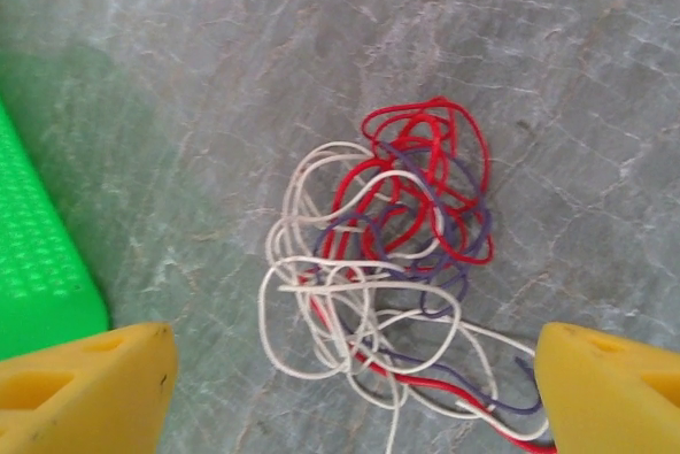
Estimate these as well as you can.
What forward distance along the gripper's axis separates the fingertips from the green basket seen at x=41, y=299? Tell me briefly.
Approximately 11.0cm.
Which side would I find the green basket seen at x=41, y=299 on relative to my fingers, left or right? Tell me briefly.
Confirmed: left.
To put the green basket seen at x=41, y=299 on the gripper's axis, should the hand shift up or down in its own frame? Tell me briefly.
Shift down.
